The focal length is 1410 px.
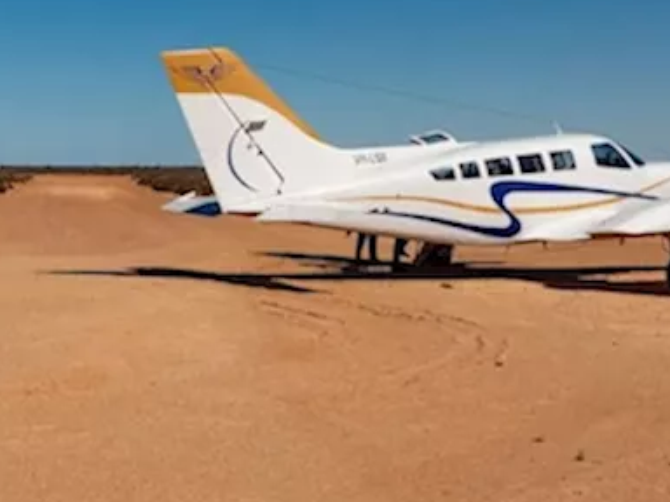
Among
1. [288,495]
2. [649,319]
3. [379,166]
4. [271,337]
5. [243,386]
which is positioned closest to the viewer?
[288,495]

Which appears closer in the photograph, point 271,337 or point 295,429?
point 295,429

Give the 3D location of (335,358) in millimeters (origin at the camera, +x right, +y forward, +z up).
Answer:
(-24, 15069, -1107)

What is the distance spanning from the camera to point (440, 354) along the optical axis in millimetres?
15506

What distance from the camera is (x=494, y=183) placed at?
943 inches

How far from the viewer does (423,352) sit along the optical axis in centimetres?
1560

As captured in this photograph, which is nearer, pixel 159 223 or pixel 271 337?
pixel 271 337

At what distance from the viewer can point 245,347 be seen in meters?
15.6

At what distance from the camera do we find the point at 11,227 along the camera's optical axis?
143ft

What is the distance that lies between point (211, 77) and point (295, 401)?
12014 millimetres

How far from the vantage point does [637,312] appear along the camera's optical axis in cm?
2081

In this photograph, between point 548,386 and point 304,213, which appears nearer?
point 548,386

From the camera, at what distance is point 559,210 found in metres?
24.5

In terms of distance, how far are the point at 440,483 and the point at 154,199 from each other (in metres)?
66.1

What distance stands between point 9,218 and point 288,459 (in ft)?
135

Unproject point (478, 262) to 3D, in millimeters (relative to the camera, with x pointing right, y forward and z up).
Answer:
(3098, 32629, -210)

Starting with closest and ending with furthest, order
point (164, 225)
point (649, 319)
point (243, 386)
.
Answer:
point (243, 386)
point (649, 319)
point (164, 225)

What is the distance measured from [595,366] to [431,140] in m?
10.5

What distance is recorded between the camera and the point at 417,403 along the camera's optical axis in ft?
40.8

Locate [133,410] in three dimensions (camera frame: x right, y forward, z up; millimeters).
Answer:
(-1638, 11486, -1301)

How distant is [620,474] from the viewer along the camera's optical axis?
983 centimetres

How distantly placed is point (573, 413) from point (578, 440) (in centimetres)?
118

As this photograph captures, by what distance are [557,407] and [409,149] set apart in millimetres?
12274
